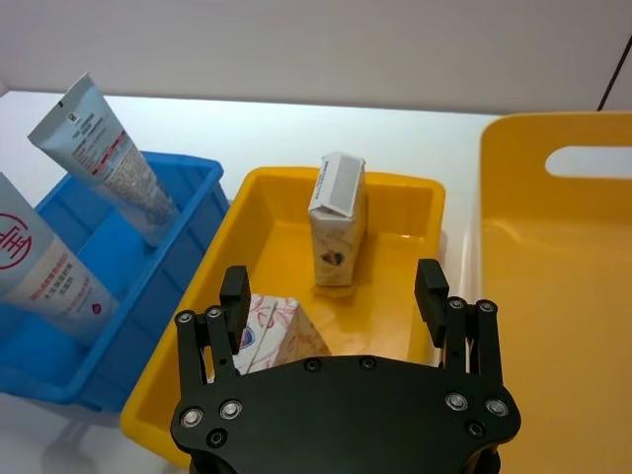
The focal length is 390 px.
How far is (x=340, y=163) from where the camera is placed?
294mm

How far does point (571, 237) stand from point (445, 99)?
23.6 centimetres

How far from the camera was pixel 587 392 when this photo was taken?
28.2 centimetres

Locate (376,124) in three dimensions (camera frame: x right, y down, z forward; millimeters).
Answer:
(79, -147, 514)

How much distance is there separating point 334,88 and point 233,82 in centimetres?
15.8

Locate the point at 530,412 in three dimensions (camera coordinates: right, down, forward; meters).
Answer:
(0.155, 0.128, 0.279)

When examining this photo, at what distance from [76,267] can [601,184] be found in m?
0.443

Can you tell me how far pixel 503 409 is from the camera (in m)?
0.106

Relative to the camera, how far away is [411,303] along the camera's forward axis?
34.1 cm

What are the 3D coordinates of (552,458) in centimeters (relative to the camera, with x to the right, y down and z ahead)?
(16.0, 15.1, 26.1)

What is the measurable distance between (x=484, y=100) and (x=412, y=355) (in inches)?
14.44

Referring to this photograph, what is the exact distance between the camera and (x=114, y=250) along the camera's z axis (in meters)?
0.432

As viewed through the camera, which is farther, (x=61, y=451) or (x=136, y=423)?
(x=61, y=451)

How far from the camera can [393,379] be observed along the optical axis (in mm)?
115

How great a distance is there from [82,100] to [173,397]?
23.9 centimetres

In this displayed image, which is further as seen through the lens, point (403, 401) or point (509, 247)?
point (509, 247)

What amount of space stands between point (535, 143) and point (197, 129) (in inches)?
17.69

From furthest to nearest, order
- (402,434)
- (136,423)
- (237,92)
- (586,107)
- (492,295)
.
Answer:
(237,92)
(586,107)
(492,295)
(136,423)
(402,434)

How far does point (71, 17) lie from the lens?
1.813 ft

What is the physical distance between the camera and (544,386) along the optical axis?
0.945ft

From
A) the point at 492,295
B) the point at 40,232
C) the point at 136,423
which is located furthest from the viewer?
the point at 492,295

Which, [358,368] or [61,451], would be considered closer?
[358,368]

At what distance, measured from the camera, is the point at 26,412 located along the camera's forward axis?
33.9cm
